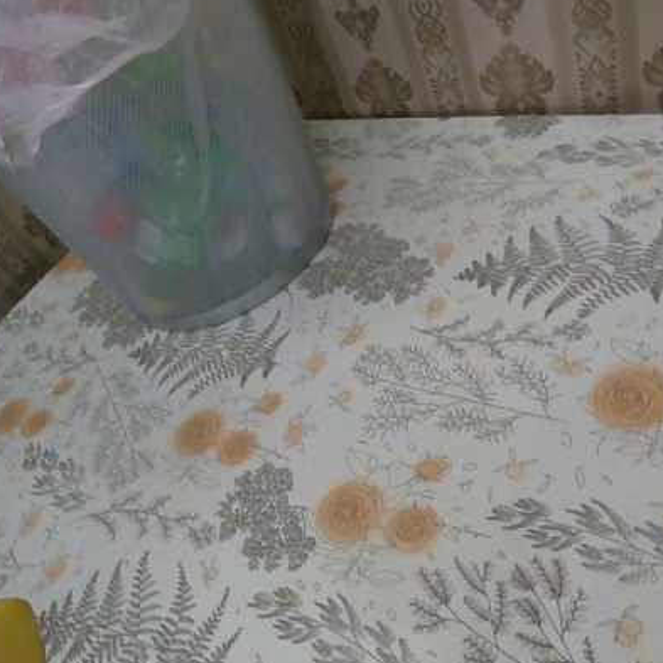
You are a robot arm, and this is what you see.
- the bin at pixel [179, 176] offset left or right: left: 0.121 metres
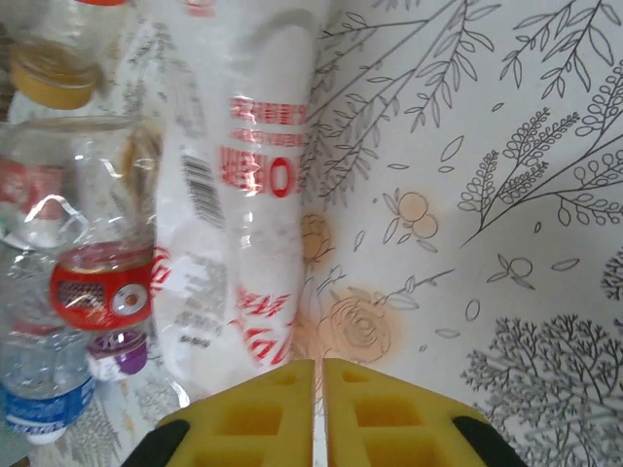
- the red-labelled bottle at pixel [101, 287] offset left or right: left: 0.106 metres
